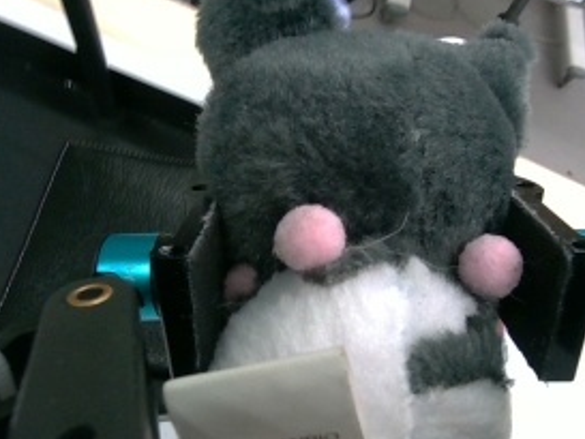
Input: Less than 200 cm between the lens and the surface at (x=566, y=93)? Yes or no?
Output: yes
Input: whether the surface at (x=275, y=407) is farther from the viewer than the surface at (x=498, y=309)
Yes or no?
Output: no
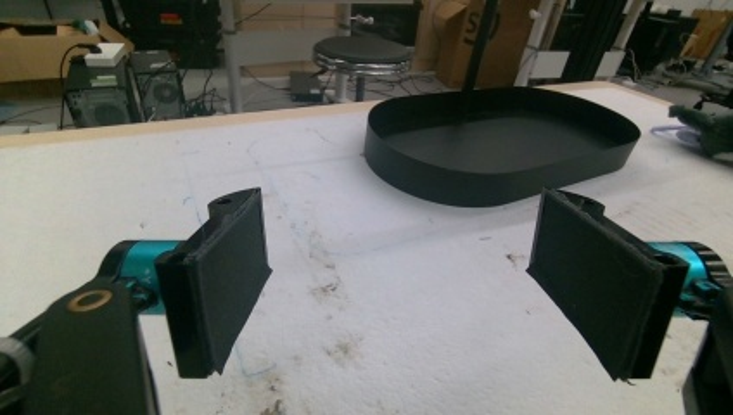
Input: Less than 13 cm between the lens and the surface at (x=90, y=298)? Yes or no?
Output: yes
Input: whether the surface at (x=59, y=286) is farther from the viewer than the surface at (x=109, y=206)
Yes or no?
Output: no
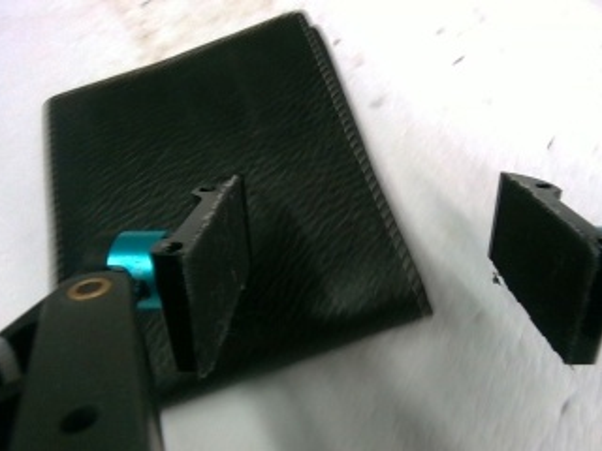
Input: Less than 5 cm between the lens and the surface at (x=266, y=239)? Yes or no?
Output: no
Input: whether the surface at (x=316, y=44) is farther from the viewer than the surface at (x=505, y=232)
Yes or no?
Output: yes
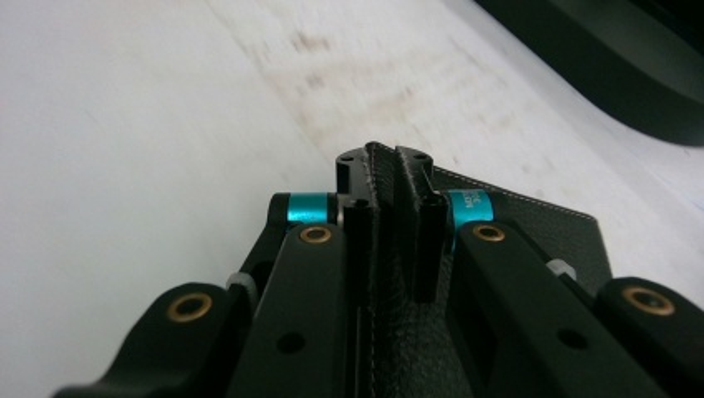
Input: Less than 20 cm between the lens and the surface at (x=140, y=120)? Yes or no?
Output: yes
